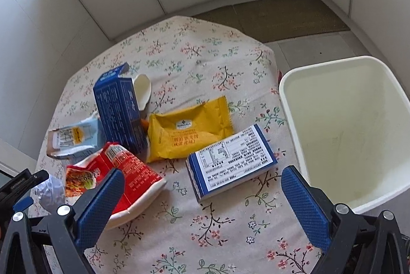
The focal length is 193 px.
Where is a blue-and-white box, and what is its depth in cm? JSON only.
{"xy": [232, 162], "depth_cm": 21.2}
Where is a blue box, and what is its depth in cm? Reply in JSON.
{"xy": [120, 112], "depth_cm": 25.0}
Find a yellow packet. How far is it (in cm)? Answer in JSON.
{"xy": [188, 127], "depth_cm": 26.6}
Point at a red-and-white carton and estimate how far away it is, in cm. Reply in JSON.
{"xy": [137, 179], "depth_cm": 21.5}
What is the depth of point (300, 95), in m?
0.294
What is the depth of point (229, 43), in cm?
39.5
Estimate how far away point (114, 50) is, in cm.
46.9
